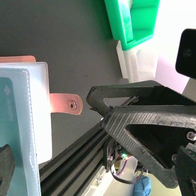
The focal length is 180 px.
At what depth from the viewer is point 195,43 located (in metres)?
0.152

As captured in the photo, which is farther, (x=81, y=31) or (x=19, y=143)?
(x=81, y=31)

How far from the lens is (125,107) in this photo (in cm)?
12.2

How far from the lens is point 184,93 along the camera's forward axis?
0.612 feet

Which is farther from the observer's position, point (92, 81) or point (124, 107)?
point (92, 81)

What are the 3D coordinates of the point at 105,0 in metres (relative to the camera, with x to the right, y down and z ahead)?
(0.012, -0.167, 0.300)

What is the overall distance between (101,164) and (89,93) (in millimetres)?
256

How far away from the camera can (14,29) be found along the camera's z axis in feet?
0.483

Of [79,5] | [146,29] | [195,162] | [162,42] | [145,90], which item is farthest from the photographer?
[162,42]

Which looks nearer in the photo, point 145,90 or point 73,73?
point 145,90

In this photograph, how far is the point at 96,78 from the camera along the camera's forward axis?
0.308m

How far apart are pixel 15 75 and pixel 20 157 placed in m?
0.043

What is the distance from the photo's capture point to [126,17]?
0.305 meters

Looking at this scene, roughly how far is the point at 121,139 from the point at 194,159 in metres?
0.052

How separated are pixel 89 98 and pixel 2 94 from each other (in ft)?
0.252

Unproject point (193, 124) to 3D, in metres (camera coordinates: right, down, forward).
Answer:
(0.065, 0.018, 0.121)

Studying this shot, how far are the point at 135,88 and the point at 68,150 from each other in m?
0.149

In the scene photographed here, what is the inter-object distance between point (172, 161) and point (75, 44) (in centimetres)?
18.1

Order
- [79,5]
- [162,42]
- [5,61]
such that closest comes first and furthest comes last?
[5,61] → [79,5] → [162,42]

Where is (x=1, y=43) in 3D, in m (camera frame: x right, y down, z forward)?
(-0.077, -0.044, 0.137)

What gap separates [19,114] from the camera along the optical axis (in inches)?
3.37

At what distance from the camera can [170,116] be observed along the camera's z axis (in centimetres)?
12.0

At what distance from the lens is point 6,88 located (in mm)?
84
